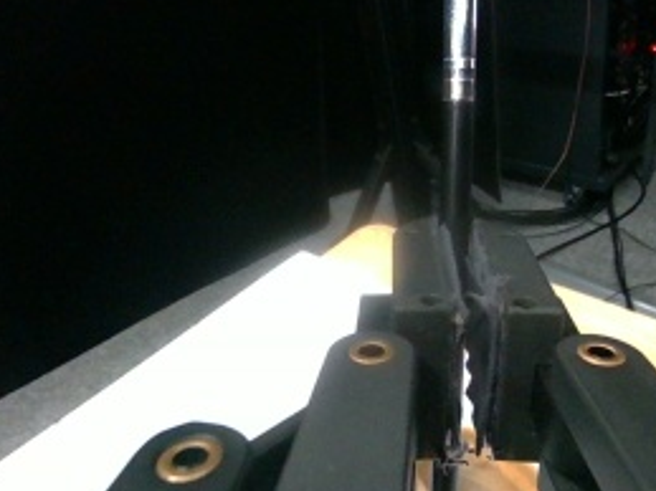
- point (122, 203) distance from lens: 108 cm
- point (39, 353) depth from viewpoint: 105 cm
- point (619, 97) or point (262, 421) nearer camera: Point (262, 421)
